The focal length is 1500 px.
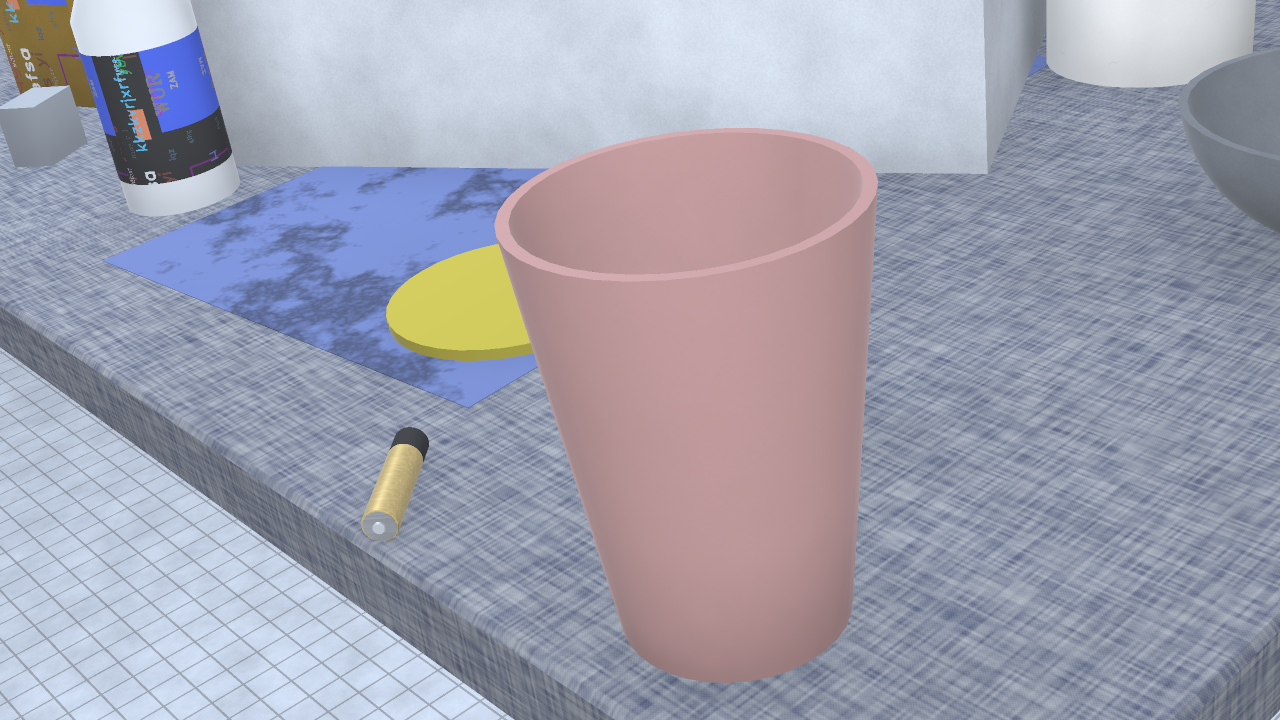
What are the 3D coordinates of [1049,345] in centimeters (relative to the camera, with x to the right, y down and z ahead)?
(12.5, -0.4, 45.5)

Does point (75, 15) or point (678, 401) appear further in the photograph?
point (75, 15)

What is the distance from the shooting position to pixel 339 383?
1.626 feet

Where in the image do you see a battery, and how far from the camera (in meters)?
[395, 485], 0.415 meters

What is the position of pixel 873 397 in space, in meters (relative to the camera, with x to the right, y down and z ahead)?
(0.069, 0.011, 0.442)

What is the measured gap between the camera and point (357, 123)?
0.67 m

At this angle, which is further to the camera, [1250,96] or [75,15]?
[75,15]

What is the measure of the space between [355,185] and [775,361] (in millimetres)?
406

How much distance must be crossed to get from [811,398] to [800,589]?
0.05m

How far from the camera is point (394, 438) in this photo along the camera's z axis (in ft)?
1.45

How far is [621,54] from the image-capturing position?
608 mm

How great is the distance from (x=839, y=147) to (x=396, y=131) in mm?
375

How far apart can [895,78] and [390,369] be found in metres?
0.23

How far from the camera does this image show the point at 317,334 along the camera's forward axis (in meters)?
0.53

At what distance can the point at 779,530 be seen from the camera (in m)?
0.32

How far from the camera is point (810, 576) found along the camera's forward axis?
329 millimetres

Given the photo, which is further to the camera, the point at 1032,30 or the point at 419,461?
the point at 1032,30

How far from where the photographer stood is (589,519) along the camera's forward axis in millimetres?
338
